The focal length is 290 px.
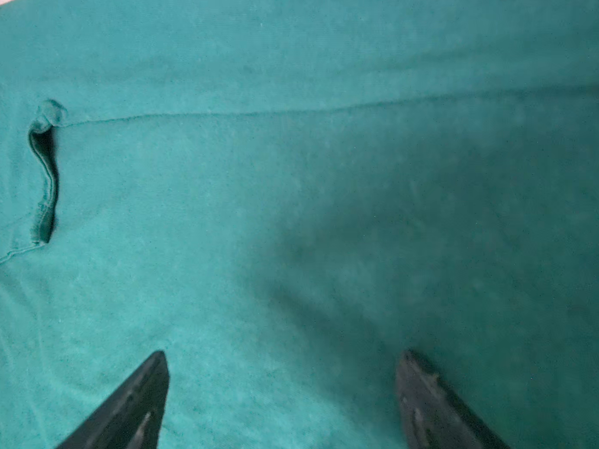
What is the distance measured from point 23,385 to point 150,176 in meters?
0.200

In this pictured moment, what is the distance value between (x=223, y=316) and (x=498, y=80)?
0.428 ft

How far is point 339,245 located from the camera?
11.1 centimetres

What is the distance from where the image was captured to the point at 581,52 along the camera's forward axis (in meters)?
0.080

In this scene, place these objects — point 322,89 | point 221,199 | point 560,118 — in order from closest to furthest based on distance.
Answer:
point 560,118, point 322,89, point 221,199

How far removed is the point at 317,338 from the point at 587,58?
0.371 feet

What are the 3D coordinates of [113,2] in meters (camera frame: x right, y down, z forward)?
(-0.094, -0.105, 0.137)

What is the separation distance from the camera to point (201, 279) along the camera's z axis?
136 mm

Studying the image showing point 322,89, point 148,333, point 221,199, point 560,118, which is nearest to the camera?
point 560,118

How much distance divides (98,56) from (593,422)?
24.4 centimetres

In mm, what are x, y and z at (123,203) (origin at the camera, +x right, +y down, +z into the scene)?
(-99, -11, 159)

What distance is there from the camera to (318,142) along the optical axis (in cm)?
11.1

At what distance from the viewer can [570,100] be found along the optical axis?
0.082 m

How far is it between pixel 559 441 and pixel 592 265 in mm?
45

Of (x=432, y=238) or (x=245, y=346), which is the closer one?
(x=432, y=238)

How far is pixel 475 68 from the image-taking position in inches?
3.54

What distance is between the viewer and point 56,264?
0.626 feet

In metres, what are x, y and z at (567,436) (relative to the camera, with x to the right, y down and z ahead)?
(0.071, 0.052, 0.084)

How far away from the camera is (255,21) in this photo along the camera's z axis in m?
0.115

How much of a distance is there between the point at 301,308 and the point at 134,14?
0.503ft

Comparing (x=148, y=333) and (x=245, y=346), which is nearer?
(x=245, y=346)

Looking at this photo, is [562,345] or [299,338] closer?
[562,345]

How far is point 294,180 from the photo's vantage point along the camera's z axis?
0.380ft
